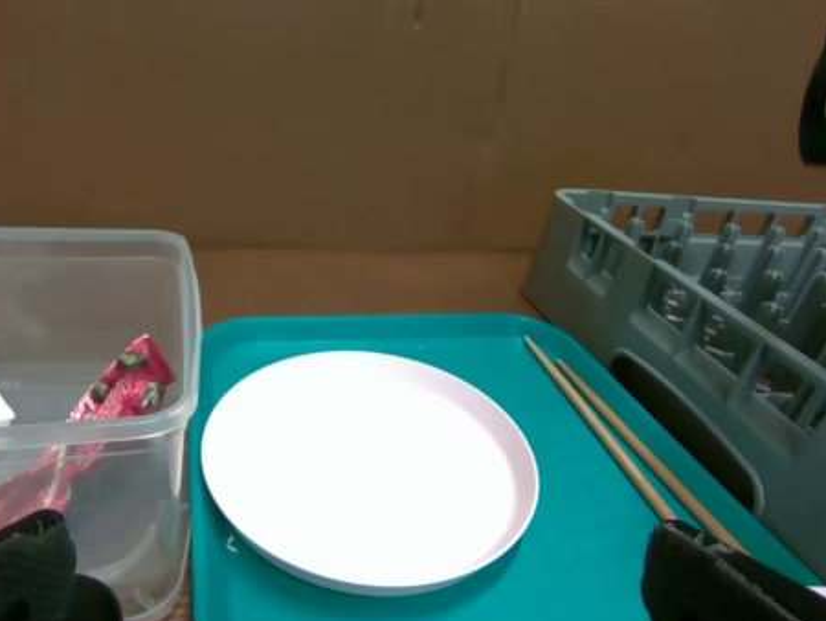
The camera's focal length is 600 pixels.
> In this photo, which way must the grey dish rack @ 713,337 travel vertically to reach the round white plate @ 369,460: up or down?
down
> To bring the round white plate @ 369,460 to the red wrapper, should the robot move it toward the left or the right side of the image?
left
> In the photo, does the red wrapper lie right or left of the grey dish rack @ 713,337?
left
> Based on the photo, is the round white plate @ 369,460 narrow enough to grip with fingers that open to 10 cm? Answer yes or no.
No.
